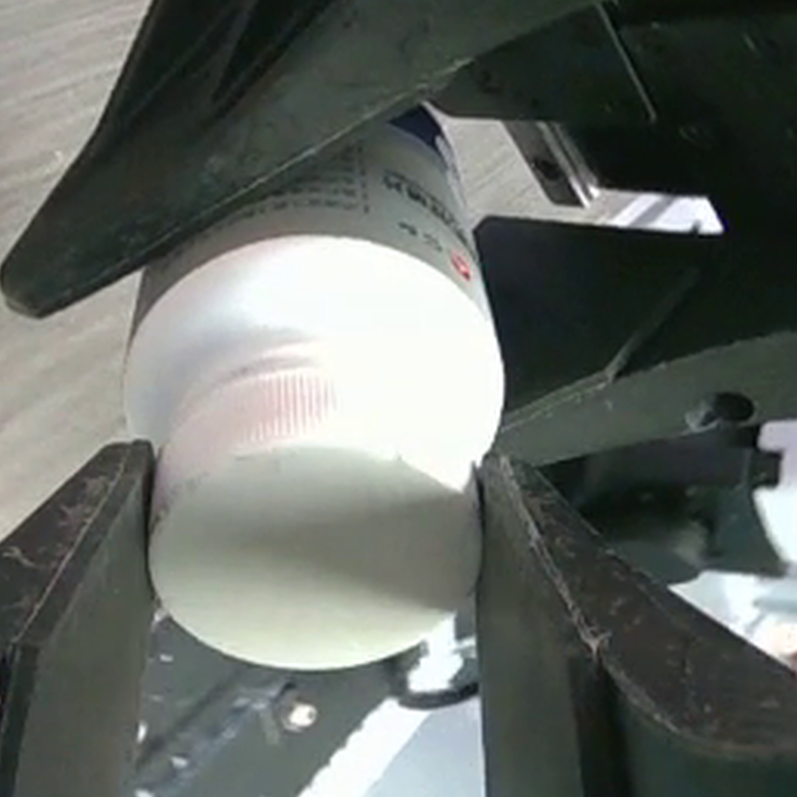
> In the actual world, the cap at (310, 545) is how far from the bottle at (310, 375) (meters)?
0.019 meters
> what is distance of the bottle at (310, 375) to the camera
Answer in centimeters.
13.6 centimeters
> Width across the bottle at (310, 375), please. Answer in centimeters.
4.8 centimeters
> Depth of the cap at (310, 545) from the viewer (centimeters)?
13.4 centimeters
